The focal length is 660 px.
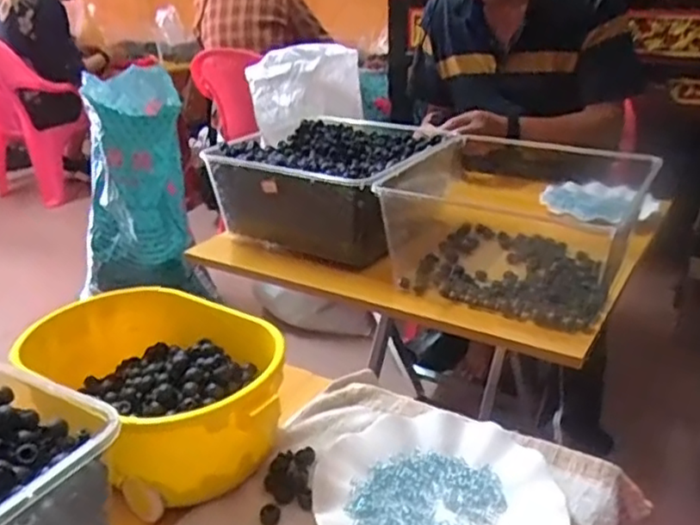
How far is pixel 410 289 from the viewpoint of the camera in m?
0.877

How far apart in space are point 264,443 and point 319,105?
113.2cm

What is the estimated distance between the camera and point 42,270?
7.504ft

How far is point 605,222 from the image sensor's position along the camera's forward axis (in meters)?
1.089

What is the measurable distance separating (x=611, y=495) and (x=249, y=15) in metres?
1.922

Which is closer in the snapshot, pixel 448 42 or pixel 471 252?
pixel 471 252

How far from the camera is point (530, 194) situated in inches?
47.57

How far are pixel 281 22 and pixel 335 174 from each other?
1432 millimetres

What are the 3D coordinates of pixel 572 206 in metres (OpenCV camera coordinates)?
(0.374, -0.095, 1.113)

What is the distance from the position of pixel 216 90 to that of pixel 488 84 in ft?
3.151

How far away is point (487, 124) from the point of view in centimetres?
120.4

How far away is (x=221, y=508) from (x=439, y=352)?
2.954 feet

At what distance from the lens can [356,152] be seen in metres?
1.120

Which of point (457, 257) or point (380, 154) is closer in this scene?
point (457, 257)

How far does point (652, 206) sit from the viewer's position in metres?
1.067

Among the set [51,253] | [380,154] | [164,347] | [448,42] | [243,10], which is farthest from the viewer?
[51,253]

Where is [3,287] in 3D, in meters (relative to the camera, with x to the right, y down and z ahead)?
(-1.202, 0.085, 2.321)

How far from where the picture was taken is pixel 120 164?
1.535m

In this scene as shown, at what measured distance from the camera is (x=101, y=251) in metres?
1.747

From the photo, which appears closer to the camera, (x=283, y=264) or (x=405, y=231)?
(x=283, y=264)

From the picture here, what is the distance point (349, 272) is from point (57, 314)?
0.413 meters

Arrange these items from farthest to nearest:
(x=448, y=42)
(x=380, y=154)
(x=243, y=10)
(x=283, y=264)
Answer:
(x=243, y=10) → (x=448, y=42) → (x=380, y=154) → (x=283, y=264)

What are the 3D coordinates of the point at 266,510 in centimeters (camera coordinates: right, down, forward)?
(-6.4, 19.0, 50.9)
